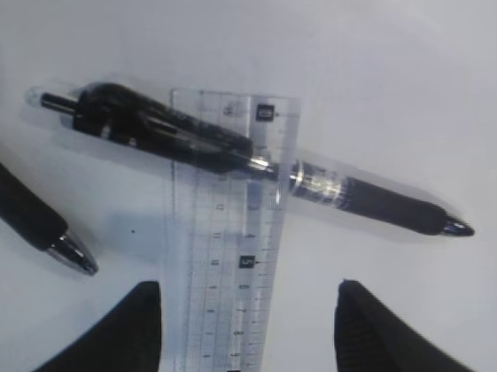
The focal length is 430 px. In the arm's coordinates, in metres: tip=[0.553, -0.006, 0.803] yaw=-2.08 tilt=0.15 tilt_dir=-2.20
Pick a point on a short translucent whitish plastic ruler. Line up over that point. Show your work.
Short translucent whitish plastic ruler: pixel (229, 214)
Going straight down, the gripper lands at: (235, 259)
Offset right in the image ≈ -0.002 m
Offset up in the image ≈ 0.017 m
Image right, in the arm's axes = (cos(yaw), sin(yaw)) = (cos(-2.08), sin(-2.08)) = (-0.487, -0.873)
Image up, in the arm's axes = (-sin(yaw), cos(yaw)) = (0.873, -0.487)
Move = offset right · image right + offset up · image up = -0.002 · (-0.487, -0.873) + 0.017 · (0.873, -0.487) = (0.016, -0.007) m
Goal = tip + move = (0.553, -0.006) + (0.016, -0.007) = (0.569, -0.013) m
Distance to move = √(0.016² + (-0.007)²) = 0.017 m
Lined up before moving (within 0.02 m)? 0.017 < 0.02, so yes
